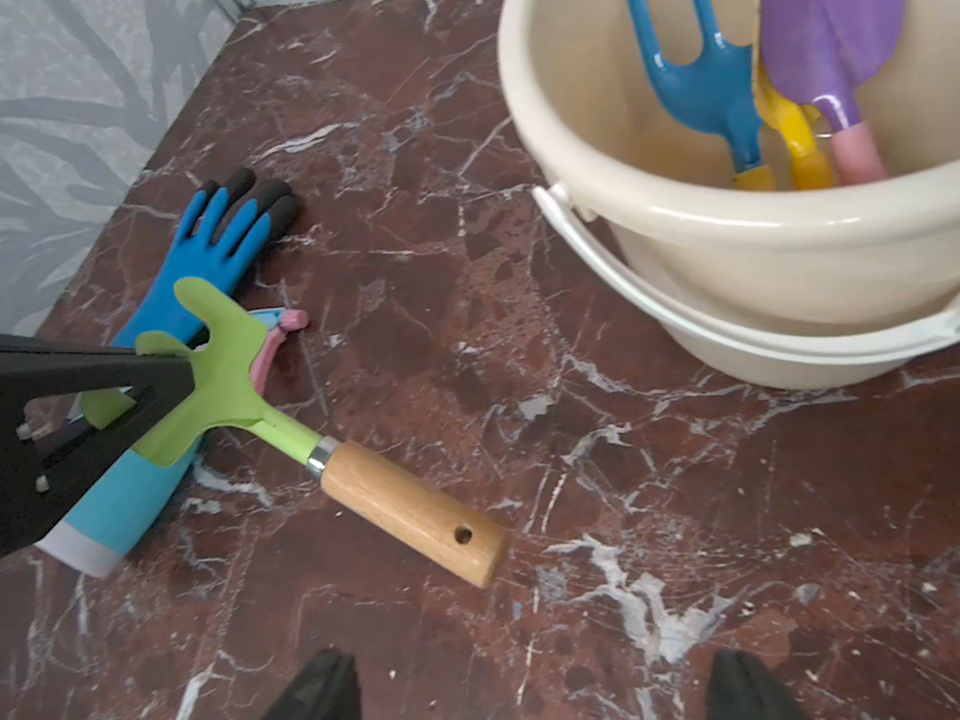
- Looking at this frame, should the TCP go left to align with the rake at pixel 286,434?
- yes
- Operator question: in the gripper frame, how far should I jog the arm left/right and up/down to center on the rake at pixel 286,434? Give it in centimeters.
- left by 11 cm, down by 6 cm
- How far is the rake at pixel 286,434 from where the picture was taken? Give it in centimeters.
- 26 cm
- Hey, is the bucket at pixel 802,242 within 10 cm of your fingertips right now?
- no
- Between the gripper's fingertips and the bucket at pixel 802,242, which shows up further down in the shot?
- the gripper's fingertips
